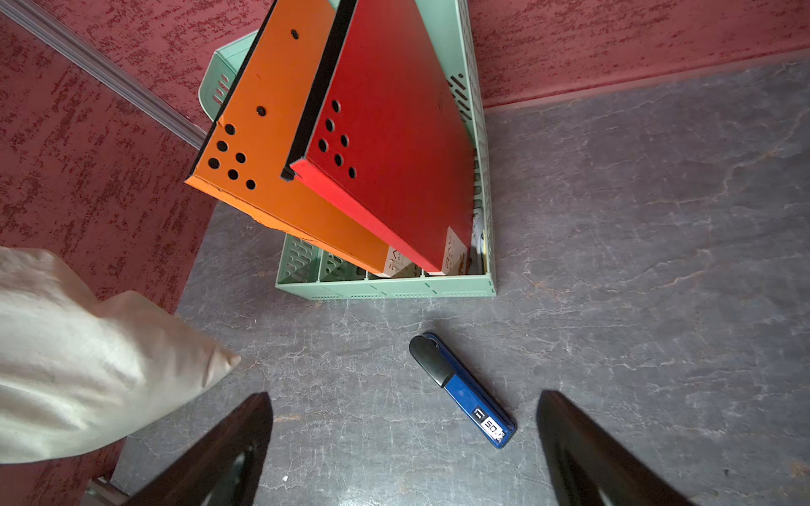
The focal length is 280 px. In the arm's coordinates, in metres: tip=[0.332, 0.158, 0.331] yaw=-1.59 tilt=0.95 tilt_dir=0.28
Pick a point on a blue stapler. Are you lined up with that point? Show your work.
Blue stapler: at (431, 352)
Spot straight below the gripper: (496, 394)
Gap right in the image ≈ -0.066 m
Gap up in the image ≈ 0.045 m
Image right, in the arm's axes = (cos(yaw), sin(yaw)) = (cos(-1.59), sin(-1.59)) = (-0.019, -1.000)
Image up, in the arm's axes = (-sin(yaw), cos(yaw)) = (1.000, -0.019)
Move = gap right · image right + gap up · image up = -0.066 · (-0.019, -1.000) + 0.045 · (1.000, -0.019) = (0.046, 0.065) m
Target = tip + move = (0.332, 0.158) + (0.046, 0.065) = (0.378, 0.223) m
Distance to move = √(0.046² + 0.065²) = 0.080 m
Lined up (within 0.02 m)? 0.080 ≥ 0.02, so no
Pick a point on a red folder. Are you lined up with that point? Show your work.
Red folder: at (384, 153)
Spot straight below the gripper: (496, 394)
Gap right in the image ≈ -0.044 m
Gap up in the image ≈ 0.174 m
Image right, in the arm's axes = (cos(yaw), sin(yaw)) = (cos(-1.59), sin(-1.59)) = (-0.019, -1.000)
Image up, in the arm's axes = (-sin(yaw), cos(yaw)) = (1.000, -0.019)
Move = gap right · image right + gap up · image up = -0.044 · (-0.019, -1.000) + 0.174 · (1.000, -0.019) = (0.175, 0.041) m
Target = tip + move = (0.332, 0.158) + (0.175, 0.041) = (0.507, 0.199) m
Distance to move = √(0.175² + 0.041²) = 0.180 m
Lined up (within 0.02 m)? 0.180 ≥ 0.02, so no
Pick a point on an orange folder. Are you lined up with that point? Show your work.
Orange folder: at (240, 160)
Spot straight below the gripper: (496, 394)
Gap right in the image ≈ -0.156 m
Gap up in the image ≈ 0.168 m
Image right, in the arm's axes = (cos(yaw), sin(yaw)) = (cos(-1.59), sin(-1.59)) = (-0.019, -1.000)
Image up, in the arm's axes = (-sin(yaw), cos(yaw)) = (1.000, -0.019)
Move = gap right · image right + gap up · image up = -0.156 · (-0.019, -1.000) + 0.168 · (1.000, -0.019) = (0.171, 0.153) m
Target = tip + move = (0.332, 0.158) + (0.171, 0.153) = (0.503, 0.311) m
Distance to move = √(0.171² + 0.153²) = 0.229 m
Lined up (within 0.02 m)? 0.229 ≥ 0.02, so no
